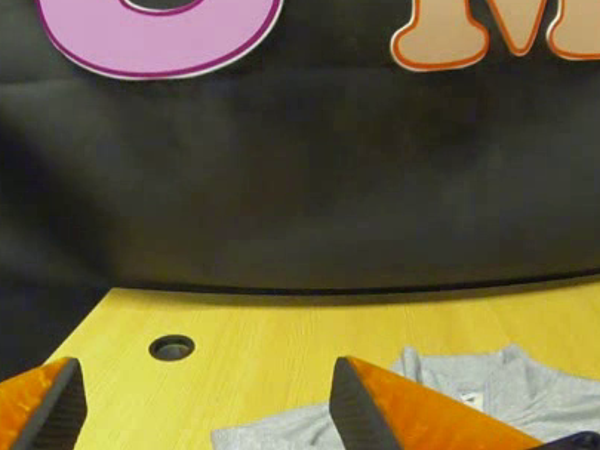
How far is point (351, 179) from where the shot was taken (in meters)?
0.49

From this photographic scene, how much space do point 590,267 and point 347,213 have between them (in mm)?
359

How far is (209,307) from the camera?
59.2 centimetres

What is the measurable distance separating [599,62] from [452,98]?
0.20 metres

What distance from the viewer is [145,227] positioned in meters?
0.50

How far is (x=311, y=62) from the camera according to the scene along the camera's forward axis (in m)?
0.41

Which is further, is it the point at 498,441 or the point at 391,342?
the point at 391,342

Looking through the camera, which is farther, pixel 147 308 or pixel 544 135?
pixel 147 308

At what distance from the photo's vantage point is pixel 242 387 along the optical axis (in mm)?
452

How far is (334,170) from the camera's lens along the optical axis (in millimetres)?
477

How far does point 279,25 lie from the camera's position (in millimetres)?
392

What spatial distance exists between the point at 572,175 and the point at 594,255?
0.14 metres

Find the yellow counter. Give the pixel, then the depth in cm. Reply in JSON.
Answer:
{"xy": [217, 366], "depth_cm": 48.4}

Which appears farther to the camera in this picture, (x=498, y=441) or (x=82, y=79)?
(x=82, y=79)

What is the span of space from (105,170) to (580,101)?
527mm

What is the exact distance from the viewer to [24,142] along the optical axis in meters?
0.43

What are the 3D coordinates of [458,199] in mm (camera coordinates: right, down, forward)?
(178, -28, 510)

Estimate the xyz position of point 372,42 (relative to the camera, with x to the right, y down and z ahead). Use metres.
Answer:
(0.073, -0.188, 0.406)
